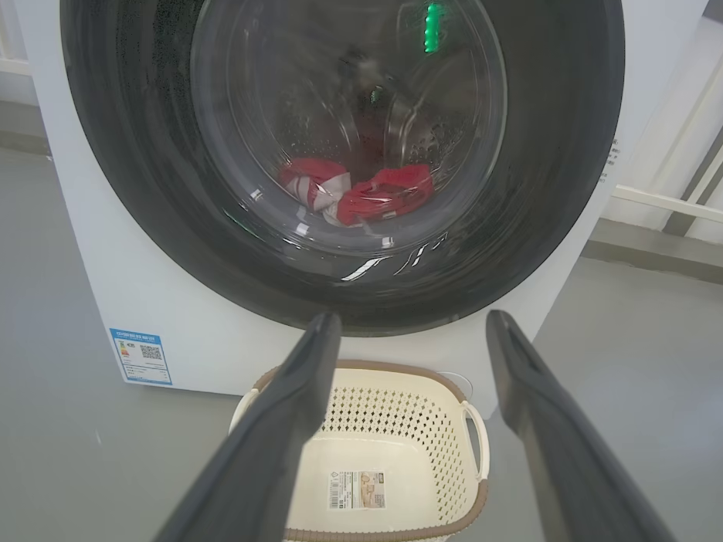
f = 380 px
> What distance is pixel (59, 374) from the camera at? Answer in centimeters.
64.9 centimeters
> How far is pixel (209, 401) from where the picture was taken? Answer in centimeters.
63.5 centimeters
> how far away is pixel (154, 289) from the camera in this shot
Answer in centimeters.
50.9 centimeters
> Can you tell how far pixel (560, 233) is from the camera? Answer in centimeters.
35.9 centimeters
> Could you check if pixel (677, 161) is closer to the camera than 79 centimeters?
no
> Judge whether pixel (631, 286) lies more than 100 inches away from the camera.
no
